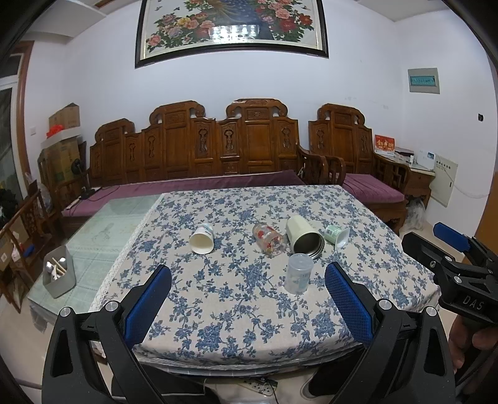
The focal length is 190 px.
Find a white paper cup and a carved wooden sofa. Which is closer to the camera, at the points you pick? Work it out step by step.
White paper cup: pixel (202, 239), depth ≈ 52.2 cm
Carved wooden sofa: pixel (224, 149), depth ≈ 154.1 cm
Compare the depths: 52.2 < 154.1
Closer to the camera: white paper cup
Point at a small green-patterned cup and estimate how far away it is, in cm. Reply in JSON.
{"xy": [337, 235], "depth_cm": 51.2}
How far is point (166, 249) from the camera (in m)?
0.552
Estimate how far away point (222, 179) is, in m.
1.465
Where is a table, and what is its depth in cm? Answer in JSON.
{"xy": [249, 311], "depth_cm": 36.7}
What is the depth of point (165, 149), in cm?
151.1
